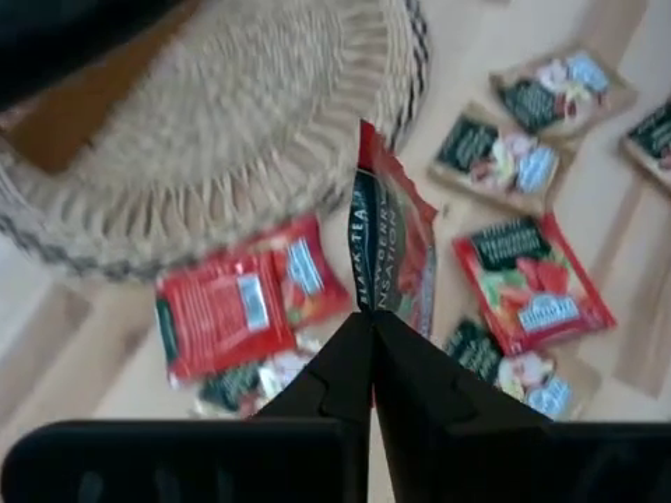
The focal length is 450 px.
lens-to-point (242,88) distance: 13.4 inches
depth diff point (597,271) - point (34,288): -1.6 inches
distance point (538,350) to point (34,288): 12.5 inches
